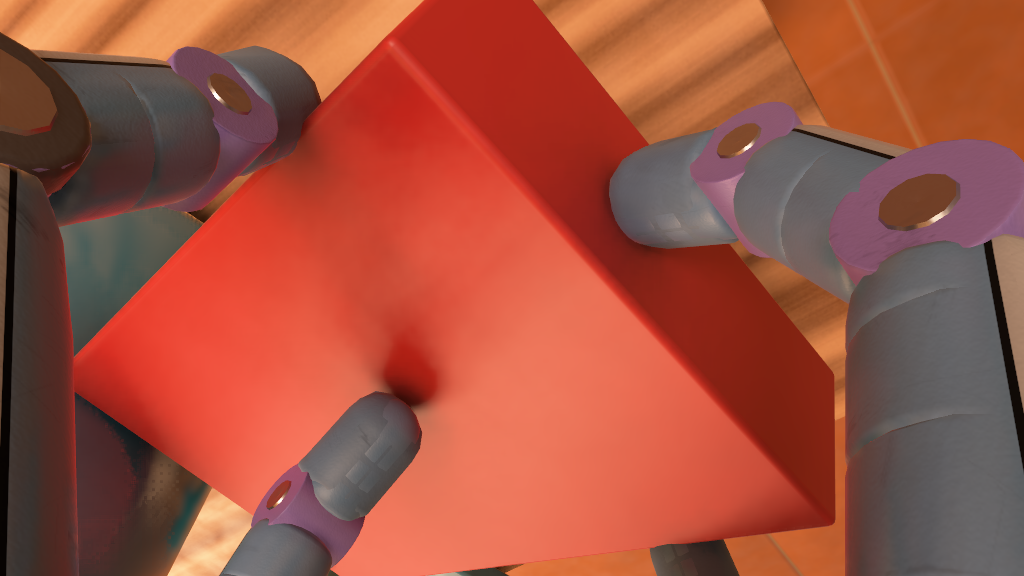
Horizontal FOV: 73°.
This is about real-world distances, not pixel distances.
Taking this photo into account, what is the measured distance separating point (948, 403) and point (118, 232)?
1.177 feet

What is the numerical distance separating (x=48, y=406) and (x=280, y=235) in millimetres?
101

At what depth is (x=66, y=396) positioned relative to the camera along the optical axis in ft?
0.211

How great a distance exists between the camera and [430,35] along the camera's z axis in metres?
0.123

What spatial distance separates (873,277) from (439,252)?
0.287 feet

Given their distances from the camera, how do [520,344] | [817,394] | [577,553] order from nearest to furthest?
1. [520,344]
2. [817,394]
3. [577,553]

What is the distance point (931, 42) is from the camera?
3.063 feet

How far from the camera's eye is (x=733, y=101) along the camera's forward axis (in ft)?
1.191

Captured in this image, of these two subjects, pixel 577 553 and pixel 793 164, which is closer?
pixel 793 164

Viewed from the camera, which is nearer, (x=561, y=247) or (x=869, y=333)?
(x=869, y=333)

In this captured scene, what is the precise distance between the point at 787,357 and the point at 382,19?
26.8 centimetres

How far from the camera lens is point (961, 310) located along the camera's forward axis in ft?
0.223

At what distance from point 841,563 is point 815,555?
0.063 metres

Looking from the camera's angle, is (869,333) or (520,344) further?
(520,344)

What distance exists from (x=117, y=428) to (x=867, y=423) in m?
0.277

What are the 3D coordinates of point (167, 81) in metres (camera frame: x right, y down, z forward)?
(-0.050, -0.030, 0.101)

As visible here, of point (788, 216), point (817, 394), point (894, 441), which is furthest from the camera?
point (817, 394)

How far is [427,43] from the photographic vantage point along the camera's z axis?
0.121 metres

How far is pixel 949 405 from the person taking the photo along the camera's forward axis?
62 mm

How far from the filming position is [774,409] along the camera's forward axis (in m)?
0.164

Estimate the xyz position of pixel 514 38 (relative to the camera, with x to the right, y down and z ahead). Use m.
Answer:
(0.001, -0.051, 0.142)

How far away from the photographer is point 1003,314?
66 mm

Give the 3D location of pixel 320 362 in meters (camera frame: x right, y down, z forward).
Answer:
(-0.053, 0.020, 0.190)
